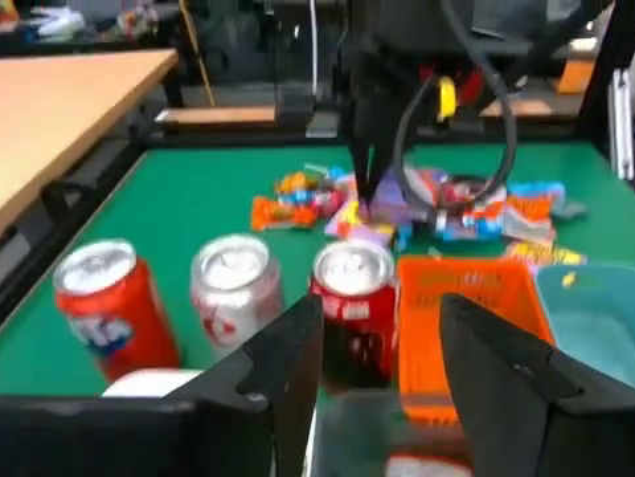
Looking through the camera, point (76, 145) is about 72.2 centimeters away.
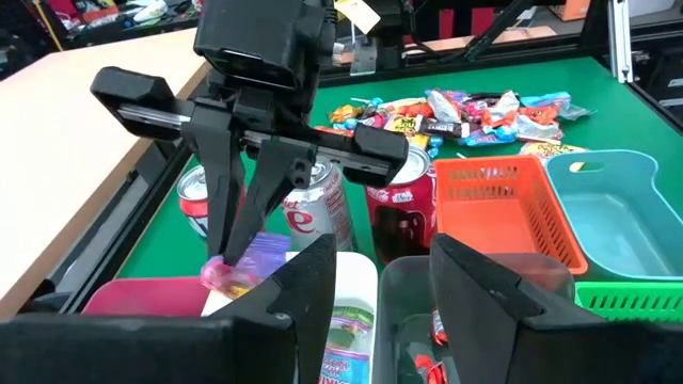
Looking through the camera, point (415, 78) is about 66.7 centimeters away.
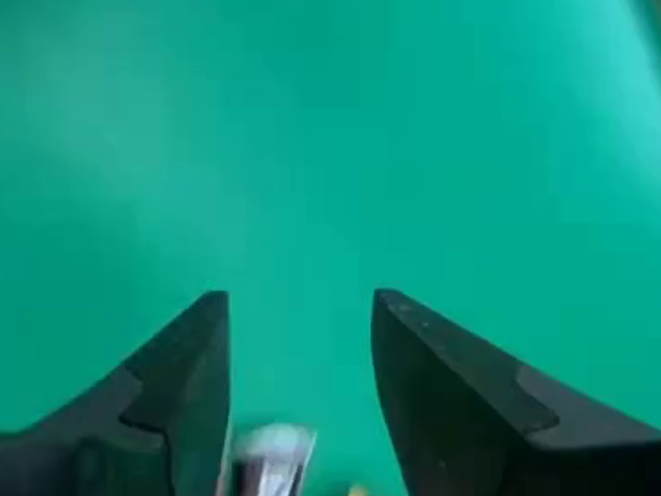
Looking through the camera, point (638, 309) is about 30.4 centimeters away.
